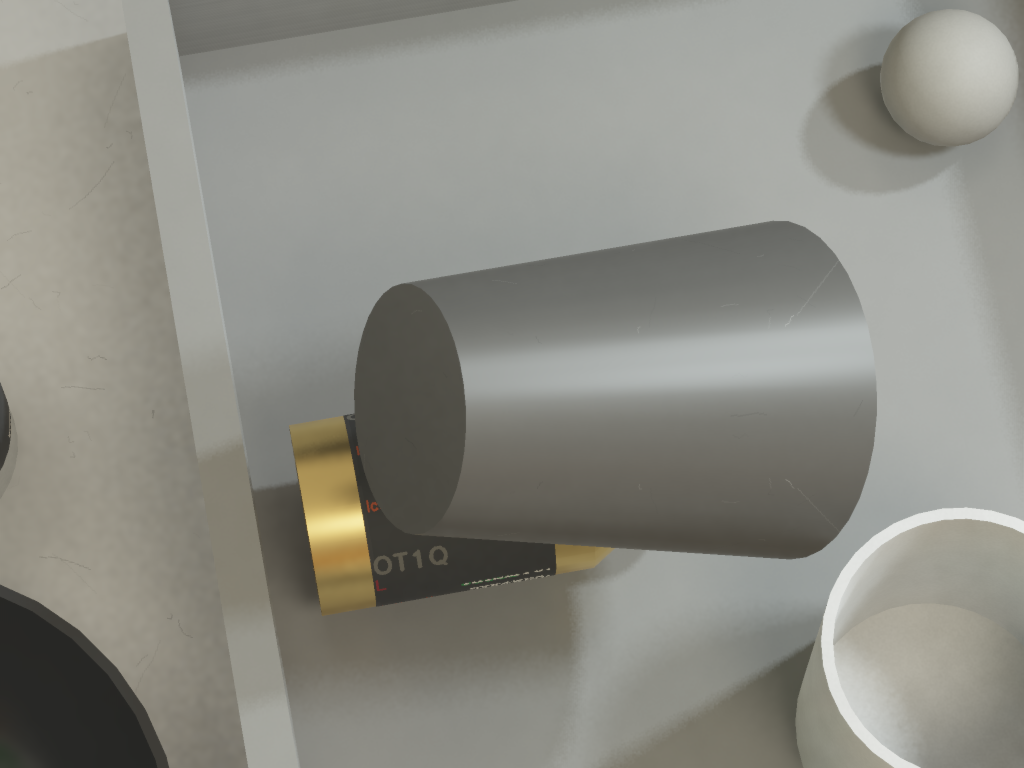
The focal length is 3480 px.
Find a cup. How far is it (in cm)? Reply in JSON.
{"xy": [626, 398], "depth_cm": 84.4}
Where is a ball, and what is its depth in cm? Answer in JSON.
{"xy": [949, 77], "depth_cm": 98.8}
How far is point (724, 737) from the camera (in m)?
0.959
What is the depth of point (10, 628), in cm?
93.2
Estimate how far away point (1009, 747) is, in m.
0.954
